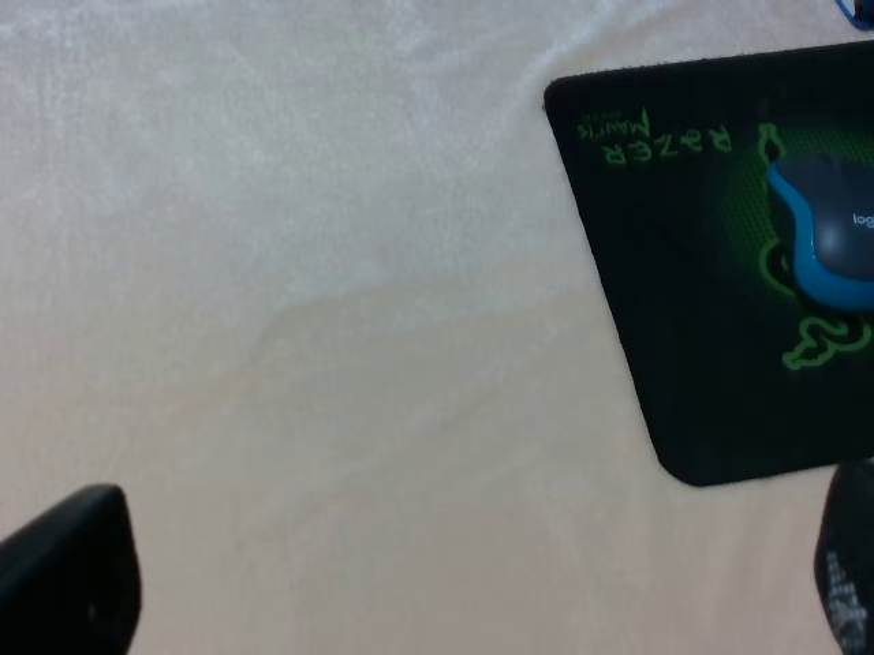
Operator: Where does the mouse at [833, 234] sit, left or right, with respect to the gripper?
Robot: Right
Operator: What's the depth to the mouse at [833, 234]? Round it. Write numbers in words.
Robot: Fifteen inches
